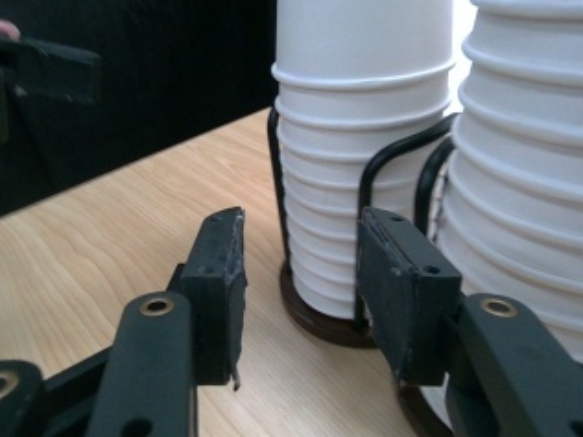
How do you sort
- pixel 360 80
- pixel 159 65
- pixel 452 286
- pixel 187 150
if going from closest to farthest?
pixel 452 286 → pixel 360 80 → pixel 187 150 → pixel 159 65

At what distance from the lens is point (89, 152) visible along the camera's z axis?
1.12 metres

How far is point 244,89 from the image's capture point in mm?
1360

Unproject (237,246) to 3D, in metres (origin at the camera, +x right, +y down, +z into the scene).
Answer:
(-0.012, 0.006, 0.087)

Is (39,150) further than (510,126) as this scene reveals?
Yes

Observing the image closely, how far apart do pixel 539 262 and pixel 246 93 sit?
4.424 ft

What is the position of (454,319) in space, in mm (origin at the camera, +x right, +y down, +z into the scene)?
(30, 18, 75)

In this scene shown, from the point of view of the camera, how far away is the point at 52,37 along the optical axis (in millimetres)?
954

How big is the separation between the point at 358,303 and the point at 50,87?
0.649 feet

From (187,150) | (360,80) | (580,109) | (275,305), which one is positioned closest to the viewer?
(580,109)

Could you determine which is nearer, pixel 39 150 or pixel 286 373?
pixel 286 373

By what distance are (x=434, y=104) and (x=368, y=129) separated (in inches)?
1.23

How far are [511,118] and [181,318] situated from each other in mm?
99

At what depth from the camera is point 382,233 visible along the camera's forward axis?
93 mm

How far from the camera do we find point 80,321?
273 mm

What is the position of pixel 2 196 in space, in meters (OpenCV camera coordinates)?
(-0.765, -0.059, 1.013)

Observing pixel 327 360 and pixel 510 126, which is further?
pixel 327 360

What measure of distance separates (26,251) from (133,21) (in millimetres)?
917

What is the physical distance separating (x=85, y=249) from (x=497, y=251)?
0.33 m

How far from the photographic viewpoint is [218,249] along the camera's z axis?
0.08 m

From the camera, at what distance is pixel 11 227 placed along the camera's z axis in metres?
0.38

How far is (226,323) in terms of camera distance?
0.245 feet

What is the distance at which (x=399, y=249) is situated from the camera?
8.5cm
